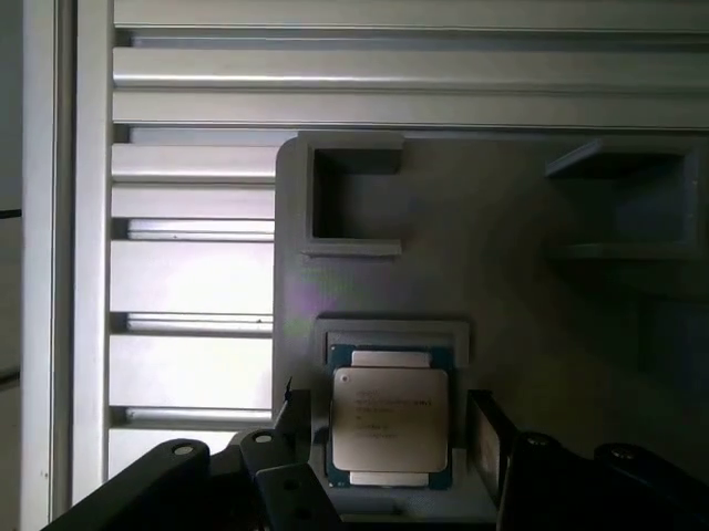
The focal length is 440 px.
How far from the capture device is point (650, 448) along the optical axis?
0.173 meters

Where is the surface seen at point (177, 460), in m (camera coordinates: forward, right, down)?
(0.091, -0.037, 0.040)

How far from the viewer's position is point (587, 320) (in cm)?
17.2

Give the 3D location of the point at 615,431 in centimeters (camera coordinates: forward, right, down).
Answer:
(17.4, 10.4, 6.5)

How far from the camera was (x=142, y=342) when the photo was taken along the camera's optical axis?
7.17 inches

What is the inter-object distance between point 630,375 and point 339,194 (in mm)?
136

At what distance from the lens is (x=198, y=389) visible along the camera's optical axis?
0.599 feet

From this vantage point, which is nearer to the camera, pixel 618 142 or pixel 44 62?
pixel 618 142

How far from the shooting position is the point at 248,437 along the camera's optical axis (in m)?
0.108

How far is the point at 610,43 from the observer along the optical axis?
0.178m

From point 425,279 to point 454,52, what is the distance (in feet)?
0.309

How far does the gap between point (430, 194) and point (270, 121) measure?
0.236 ft

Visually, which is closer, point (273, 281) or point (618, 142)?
point (618, 142)

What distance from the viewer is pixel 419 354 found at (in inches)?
6.35

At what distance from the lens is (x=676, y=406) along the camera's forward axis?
0.568 feet

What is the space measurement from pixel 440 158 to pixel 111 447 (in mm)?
181

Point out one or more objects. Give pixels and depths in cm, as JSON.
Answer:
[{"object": "grey fixture plate", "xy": [500, 277], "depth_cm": 17.2}, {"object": "slatted metal tabletop", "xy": [188, 366], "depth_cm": 18.2}, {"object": "cpu", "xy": [390, 418], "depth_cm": 15.8}]
